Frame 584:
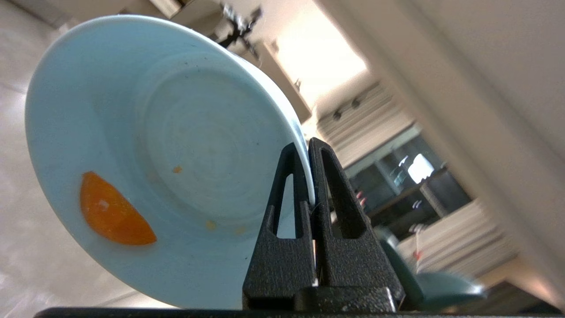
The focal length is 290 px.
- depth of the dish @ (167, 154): 163 mm
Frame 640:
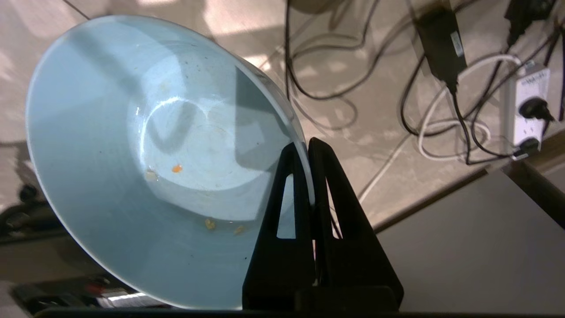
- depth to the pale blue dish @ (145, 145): 159 mm
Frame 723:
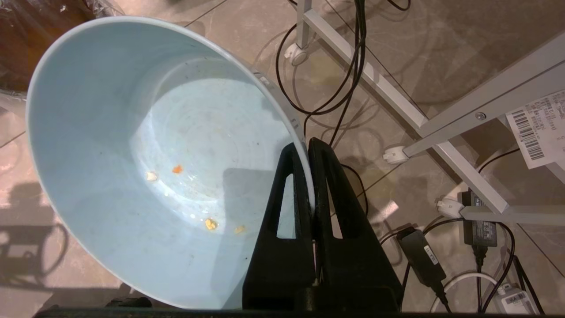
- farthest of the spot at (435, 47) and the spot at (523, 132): the spot at (435, 47)
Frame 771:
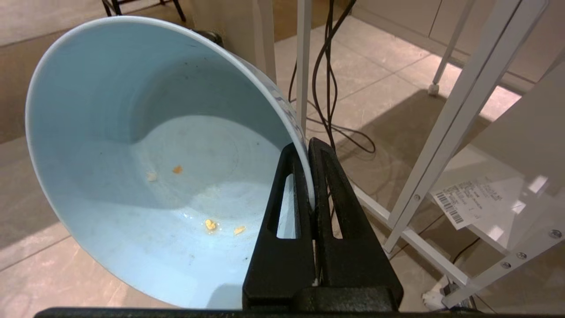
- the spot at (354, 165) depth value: 1000 mm
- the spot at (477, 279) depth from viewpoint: 548 mm
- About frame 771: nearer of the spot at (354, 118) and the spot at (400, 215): the spot at (400, 215)
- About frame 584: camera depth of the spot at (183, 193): 168 mm
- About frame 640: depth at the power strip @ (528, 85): 532 mm
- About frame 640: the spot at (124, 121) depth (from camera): 150 mm
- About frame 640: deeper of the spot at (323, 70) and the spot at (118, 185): the spot at (323, 70)
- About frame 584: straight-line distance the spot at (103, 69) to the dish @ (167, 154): 55 mm
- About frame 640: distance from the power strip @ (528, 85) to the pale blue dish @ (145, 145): 668 mm
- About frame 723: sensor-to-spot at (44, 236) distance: 650 mm
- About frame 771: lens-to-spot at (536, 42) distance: 1138 mm
